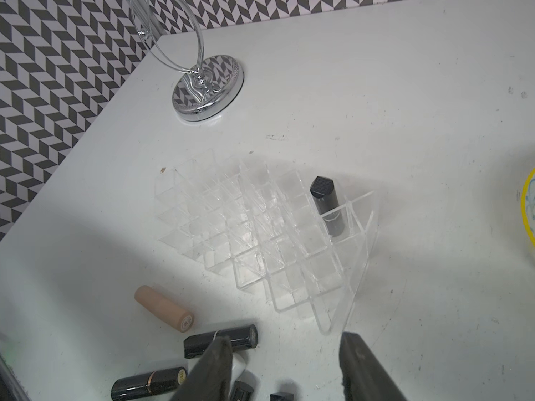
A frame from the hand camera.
The real-world width of the organizer at (239, 211) is close to 15 cm.
The organizer at (239, 211) appears at a camera distance of 31 cm.
